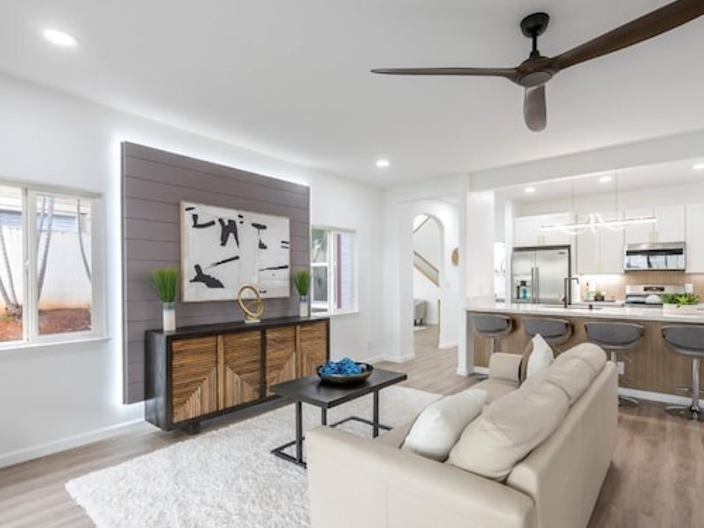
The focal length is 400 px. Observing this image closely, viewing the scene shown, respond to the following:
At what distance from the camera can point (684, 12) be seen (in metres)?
1.58

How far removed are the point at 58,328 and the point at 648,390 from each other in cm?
555

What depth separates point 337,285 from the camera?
5909 mm

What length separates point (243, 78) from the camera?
9.94 feet

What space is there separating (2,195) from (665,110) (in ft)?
17.3

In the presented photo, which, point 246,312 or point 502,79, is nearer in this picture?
point 502,79

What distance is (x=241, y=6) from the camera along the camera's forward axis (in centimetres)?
226

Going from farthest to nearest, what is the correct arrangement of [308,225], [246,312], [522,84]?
[308,225] > [246,312] > [522,84]

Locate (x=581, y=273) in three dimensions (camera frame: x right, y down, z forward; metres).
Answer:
(3.96, 0.17, 6.53)

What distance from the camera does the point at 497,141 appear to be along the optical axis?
13.7 ft

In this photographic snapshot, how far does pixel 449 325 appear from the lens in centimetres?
755

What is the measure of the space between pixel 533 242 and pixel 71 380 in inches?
266

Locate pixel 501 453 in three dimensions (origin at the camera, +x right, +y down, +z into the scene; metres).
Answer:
(0.50, 0.64, 1.24)

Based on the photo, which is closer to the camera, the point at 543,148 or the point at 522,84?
the point at 522,84

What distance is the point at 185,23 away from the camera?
2.42 m

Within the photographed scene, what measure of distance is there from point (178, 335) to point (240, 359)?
0.63m

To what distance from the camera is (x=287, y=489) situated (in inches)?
95.0

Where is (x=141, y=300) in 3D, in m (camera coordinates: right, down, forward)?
(-1.81, 0.33, 3.59)

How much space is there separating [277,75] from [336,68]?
0.44m

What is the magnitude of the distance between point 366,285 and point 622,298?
173 inches

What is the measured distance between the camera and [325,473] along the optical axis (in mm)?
1563

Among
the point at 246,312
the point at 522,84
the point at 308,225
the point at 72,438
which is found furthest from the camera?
the point at 308,225
